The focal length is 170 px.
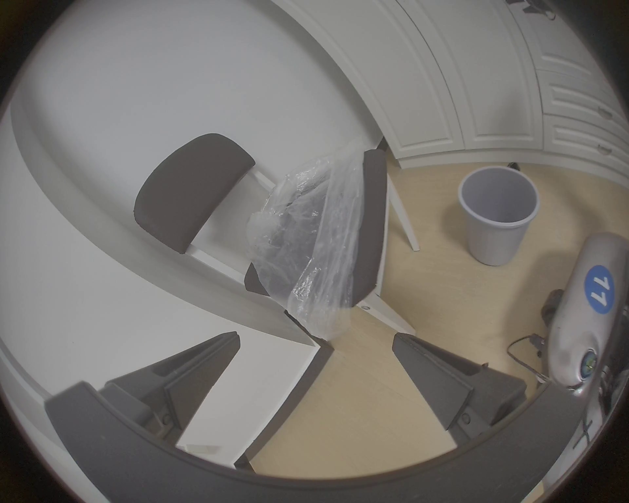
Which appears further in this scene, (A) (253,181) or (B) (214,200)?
(A) (253,181)

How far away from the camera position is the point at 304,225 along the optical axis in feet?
0.944

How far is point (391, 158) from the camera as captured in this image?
1.069m

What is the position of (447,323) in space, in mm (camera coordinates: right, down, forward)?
(408, 221, 413)

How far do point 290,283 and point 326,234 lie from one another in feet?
0.285

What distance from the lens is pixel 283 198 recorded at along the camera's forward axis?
1.291 ft

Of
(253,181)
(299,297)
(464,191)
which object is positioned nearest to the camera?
(299,297)

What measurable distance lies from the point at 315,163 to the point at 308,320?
0.369 meters

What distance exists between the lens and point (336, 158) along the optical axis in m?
0.370

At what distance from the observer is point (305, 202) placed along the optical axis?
329mm

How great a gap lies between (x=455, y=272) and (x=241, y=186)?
0.839 m

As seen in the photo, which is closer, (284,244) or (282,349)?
(284,244)

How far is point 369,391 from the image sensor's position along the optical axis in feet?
1.453

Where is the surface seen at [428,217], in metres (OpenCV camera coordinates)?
(0.497, -0.149, 0.648)

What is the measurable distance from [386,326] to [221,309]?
532mm

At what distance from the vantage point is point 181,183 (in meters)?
0.350

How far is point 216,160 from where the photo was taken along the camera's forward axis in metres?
0.418

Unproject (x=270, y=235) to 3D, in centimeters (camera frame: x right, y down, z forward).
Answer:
(-8.5, -3.0, 32.3)

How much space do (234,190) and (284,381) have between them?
28.57 inches

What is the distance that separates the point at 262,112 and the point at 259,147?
0.551 ft

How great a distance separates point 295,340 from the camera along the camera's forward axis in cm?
52.3

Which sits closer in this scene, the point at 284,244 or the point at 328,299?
the point at 328,299

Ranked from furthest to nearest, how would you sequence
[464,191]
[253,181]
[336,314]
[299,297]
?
[253,181]
[464,191]
[299,297]
[336,314]
